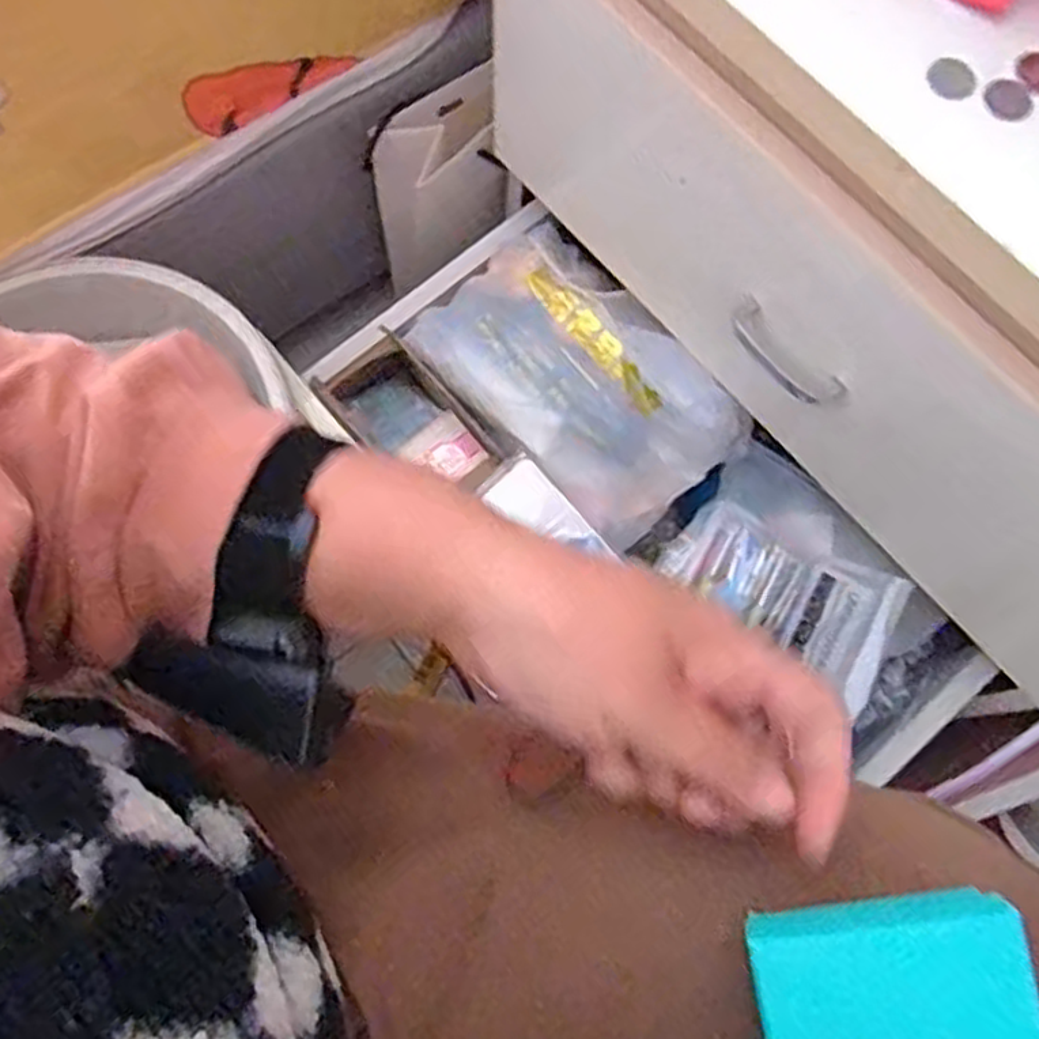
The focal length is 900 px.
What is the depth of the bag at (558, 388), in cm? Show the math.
Opposite edges: (472, 277), (688, 490)
True span ≈ 20.2 cm
Apparent span = √((688 - 472)² + (490 - 277)²) = 303 px
Depth = focal length × true span / apparent span = 900 × 20.2 / 303 = 60.0 cm
